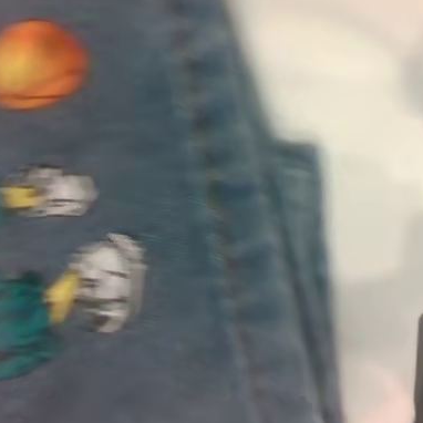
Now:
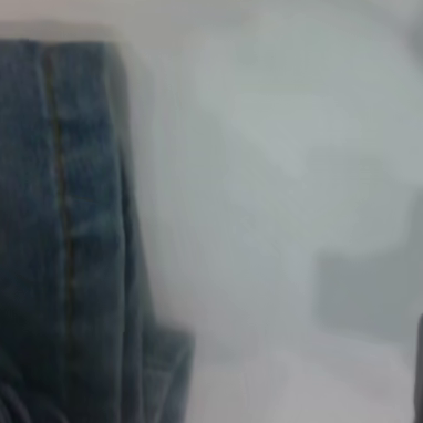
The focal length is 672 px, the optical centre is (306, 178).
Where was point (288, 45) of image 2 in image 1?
out of view
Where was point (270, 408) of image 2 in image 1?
out of view
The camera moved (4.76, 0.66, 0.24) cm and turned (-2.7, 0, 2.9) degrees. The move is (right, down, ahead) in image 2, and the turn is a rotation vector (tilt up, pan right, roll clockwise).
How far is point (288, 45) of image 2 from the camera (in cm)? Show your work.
Match in image 1: out of view, so can't triangulate
Depth by eye ≈ 21.5 cm
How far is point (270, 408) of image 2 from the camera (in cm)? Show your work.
Match in image 1: out of view, so can't triangulate
Depth by eye ≈ 22.4 cm
